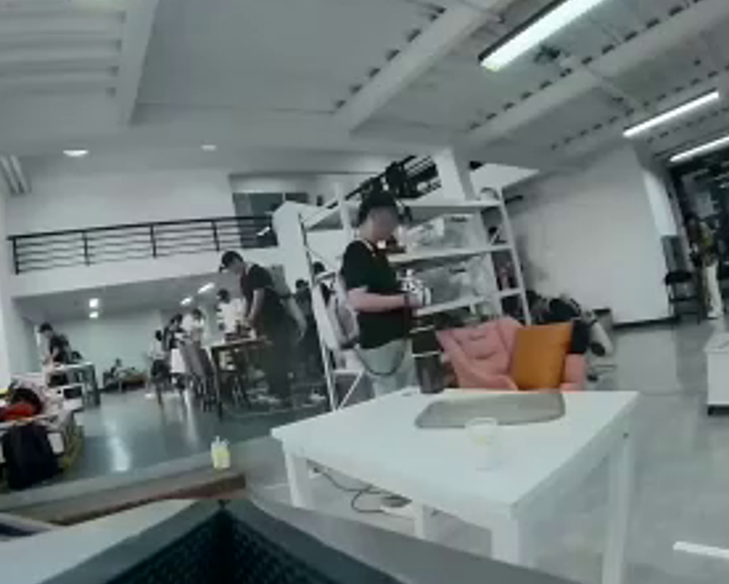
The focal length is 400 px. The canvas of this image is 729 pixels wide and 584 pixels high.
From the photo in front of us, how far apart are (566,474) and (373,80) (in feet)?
10.781

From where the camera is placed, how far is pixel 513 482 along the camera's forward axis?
64.8cm

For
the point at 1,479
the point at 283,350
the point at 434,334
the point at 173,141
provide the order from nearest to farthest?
the point at 434,334 < the point at 1,479 < the point at 173,141 < the point at 283,350

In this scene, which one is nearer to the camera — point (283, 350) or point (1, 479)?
point (1, 479)

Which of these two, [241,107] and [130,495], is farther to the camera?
[241,107]

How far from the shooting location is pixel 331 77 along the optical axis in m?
3.097

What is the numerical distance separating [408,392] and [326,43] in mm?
2441

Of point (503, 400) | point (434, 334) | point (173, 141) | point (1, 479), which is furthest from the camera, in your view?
point (173, 141)

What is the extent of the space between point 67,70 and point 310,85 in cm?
190.1

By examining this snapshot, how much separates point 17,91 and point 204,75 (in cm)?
135.0

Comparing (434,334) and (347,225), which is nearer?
(434,334)

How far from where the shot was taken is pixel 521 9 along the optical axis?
8.813 feet

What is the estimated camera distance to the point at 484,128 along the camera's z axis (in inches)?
187.09

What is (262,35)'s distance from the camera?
2347mm

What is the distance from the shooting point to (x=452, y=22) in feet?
8.338

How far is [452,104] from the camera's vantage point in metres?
4.118

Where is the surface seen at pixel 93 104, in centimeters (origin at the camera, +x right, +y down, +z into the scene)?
(-184.2, -140.4, 225.7)

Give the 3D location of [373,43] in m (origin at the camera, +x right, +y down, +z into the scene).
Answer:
(0.157, -1.828, 2.786)

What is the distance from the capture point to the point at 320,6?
2236 mm

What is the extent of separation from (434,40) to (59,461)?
4.131 m

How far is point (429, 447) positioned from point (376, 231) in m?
1.484

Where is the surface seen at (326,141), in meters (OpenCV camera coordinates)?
(-0.308, -1.400, 3.631)

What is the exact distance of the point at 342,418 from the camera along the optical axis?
126.2cm
